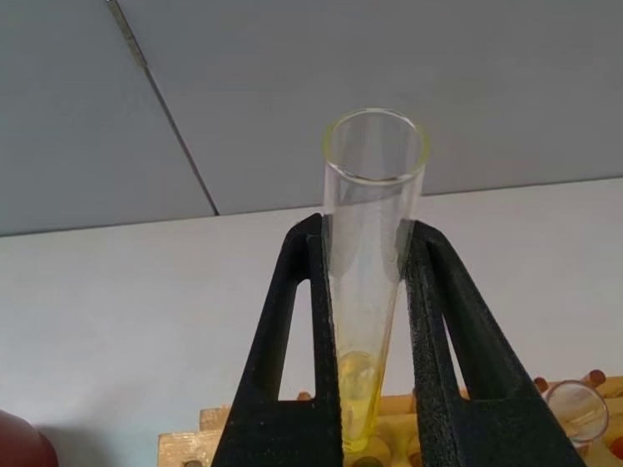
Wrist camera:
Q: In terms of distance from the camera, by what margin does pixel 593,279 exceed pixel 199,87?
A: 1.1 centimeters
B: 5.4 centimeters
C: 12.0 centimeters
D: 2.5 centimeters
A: B
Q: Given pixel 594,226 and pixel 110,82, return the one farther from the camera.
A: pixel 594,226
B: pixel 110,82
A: A
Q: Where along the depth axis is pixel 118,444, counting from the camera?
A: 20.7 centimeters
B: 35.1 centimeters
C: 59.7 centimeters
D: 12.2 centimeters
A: B
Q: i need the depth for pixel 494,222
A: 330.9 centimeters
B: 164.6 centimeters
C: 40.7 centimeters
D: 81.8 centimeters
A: C
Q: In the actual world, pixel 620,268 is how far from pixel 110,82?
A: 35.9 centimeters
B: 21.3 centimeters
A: A
